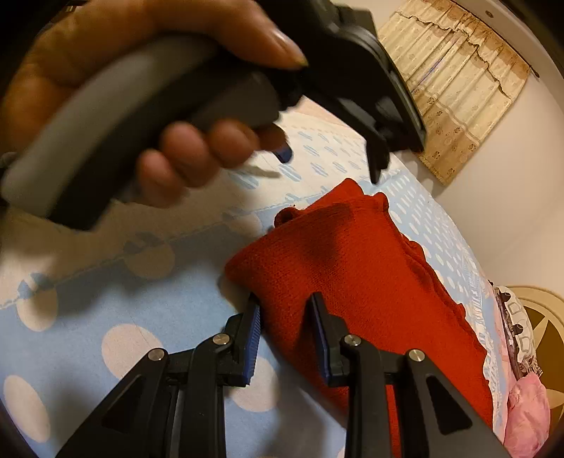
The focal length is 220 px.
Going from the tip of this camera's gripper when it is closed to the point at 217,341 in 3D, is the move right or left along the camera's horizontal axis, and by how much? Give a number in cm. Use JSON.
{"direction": "left", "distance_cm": 2.7}

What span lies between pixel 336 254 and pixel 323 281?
0.025 m

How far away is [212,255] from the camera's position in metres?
0.122

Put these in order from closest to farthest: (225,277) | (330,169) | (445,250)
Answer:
(225,277) → (330,169) → (445,250)

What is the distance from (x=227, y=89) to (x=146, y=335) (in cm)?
11.0

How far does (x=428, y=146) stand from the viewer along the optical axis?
149.5 centimetres

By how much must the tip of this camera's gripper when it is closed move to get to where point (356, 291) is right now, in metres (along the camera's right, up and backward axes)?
(0.051, 0.001, -0.018)

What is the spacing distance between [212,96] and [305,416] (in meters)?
0.154

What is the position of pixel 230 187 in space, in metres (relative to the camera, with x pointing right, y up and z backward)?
(-0.044, 0.045, -0.169)

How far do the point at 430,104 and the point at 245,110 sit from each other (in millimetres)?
2151

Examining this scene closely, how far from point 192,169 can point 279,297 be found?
7.4cm

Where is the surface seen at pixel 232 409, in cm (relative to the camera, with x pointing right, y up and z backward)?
(-2.4, -7.7, -7.5)

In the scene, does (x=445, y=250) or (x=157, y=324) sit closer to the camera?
(x=157, y=324)

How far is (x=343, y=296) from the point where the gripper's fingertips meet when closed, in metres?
0.039

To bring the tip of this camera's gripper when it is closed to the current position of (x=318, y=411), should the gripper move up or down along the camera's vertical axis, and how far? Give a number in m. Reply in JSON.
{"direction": "down", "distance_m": 0.058}

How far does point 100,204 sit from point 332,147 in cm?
42.4

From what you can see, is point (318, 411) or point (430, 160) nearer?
point (318, 411)

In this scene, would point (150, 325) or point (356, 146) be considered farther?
point (356, 146)

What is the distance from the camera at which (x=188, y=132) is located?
0.197ft

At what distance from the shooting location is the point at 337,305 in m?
0.131

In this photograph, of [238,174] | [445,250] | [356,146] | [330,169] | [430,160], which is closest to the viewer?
[238,174]

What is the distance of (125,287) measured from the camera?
0.266 feet

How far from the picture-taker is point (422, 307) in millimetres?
198

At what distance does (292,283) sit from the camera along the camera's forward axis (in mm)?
117

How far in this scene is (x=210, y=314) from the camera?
9.9 centimetres

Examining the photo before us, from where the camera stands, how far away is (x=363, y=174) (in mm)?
388

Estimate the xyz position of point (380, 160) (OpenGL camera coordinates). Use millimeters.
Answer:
(69, 59, -136)
